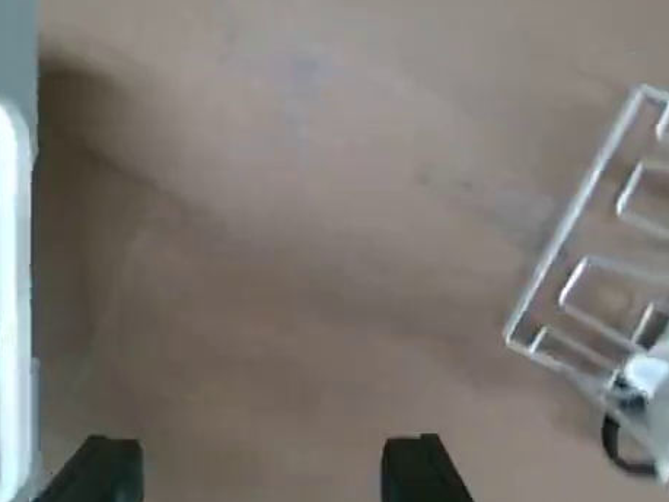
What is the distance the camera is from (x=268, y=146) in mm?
449

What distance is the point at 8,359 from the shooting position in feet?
0.68

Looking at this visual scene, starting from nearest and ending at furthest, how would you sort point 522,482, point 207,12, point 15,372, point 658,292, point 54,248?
point 15,372 → point 207,12 → point 54,248 → point 658,292 → point 522,482

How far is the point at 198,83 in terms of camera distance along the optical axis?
0.44m

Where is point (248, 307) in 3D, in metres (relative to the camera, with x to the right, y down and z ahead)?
(-0.073, 0.048, 0.473)

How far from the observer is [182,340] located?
47.6 centimetres

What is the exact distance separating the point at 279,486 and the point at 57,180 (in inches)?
13.00

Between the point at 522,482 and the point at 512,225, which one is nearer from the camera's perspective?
the point at 512,225

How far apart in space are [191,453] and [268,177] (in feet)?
0.84

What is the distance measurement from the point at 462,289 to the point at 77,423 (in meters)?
0.36

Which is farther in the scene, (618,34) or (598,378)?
(598,378)

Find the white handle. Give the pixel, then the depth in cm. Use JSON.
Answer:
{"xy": [13, 280], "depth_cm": 20.2}

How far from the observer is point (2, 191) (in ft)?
0.64

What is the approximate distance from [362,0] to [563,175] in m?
0.21

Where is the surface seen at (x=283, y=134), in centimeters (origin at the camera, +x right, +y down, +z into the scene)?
(-4.1, -9.1, 44.8)

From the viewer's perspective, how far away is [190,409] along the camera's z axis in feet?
1.60

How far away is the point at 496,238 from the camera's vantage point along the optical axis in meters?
0.47

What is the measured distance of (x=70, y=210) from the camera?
1.473 ft
